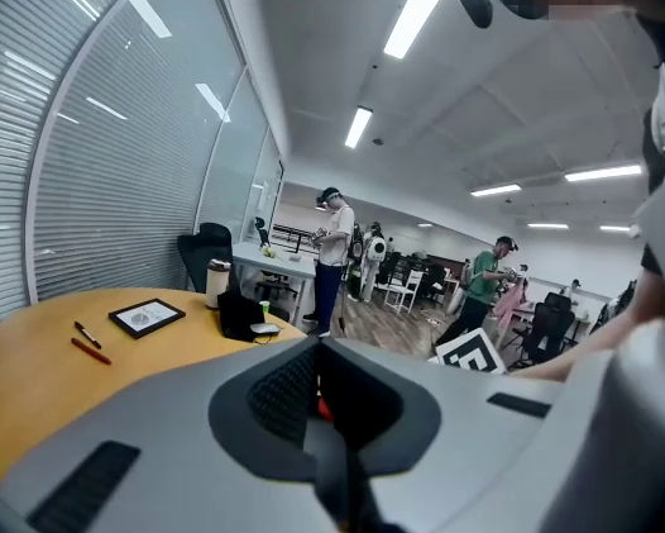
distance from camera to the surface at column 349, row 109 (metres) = 2.86
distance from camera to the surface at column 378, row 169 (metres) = 4.18
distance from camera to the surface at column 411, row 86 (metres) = 2.07
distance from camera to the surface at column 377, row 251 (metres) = 3.26
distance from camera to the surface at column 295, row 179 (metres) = 4.06
